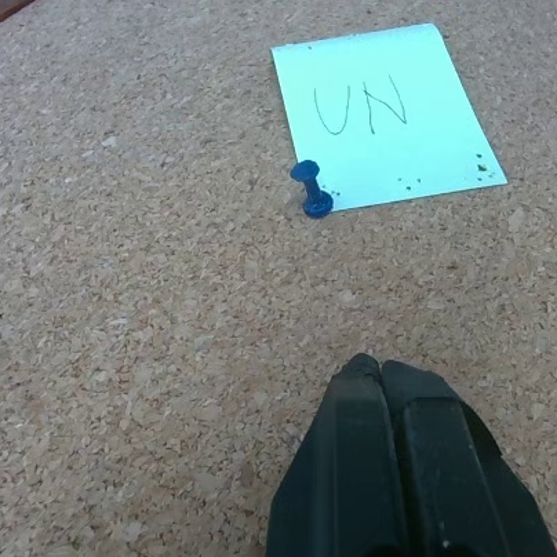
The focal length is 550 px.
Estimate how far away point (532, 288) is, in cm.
12.0
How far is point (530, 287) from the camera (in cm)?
12.0
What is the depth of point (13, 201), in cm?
13.7
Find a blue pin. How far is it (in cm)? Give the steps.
Pixel: (310, 192)
Edges: (302, 162), (322, 216)
Apparent size = √((322 − 302)² + (216 − 162)²) = 58 px
Actual size ≈ 1.4 cm
Depth = focal length × actual size / apparent size = 550 × 1.4 / 58 = 13.3 cm
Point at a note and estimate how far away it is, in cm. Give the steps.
Pixel: (382, 116)
Edges: (290, 131), (468, 102)
Apparent size = √((468 − 290)² + (131 − 102)²) = 180 px
Actual size ≈ 5.2 cm
Depth = focal length × actual size / apparent size = 550 × 5.2 / 180 = 15.9 cm
